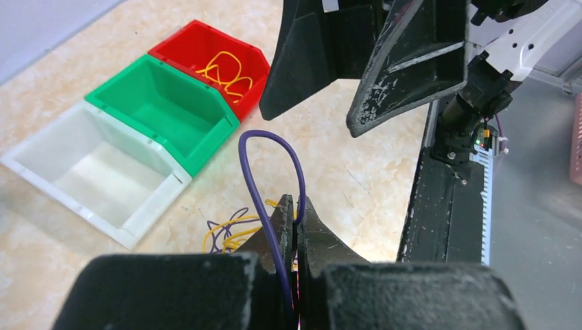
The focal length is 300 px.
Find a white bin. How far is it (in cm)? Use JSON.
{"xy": [90, 161], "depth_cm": 44.3}
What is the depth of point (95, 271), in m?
0.033
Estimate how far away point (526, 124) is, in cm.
61.6
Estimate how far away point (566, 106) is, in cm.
66.3
